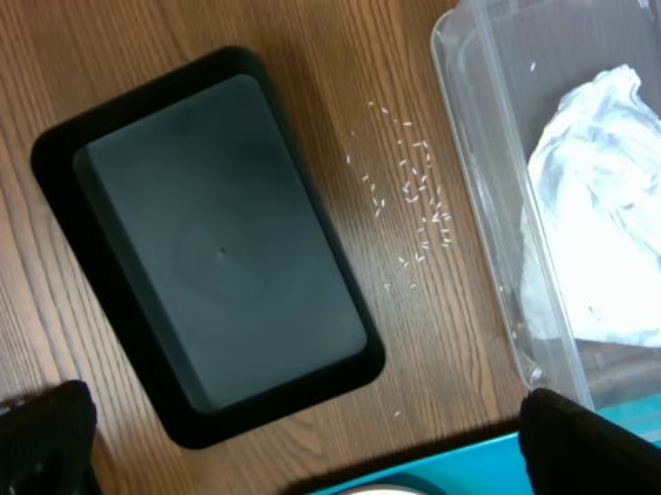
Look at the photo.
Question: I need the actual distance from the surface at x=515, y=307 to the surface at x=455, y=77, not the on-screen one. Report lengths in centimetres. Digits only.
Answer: 19.3

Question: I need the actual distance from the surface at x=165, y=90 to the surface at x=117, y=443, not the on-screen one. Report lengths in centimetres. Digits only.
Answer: 31.0

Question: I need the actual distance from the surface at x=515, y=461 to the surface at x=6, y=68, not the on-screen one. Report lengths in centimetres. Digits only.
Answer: 54.3

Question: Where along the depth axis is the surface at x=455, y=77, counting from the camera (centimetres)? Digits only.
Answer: 35.2

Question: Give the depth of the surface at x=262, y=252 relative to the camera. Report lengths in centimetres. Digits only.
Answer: 36.9

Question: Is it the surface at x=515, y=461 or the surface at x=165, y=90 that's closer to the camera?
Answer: surface at x=165, y=90

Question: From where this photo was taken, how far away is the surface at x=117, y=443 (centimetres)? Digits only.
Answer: 39.2

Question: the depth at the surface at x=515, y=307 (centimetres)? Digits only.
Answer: 37.9

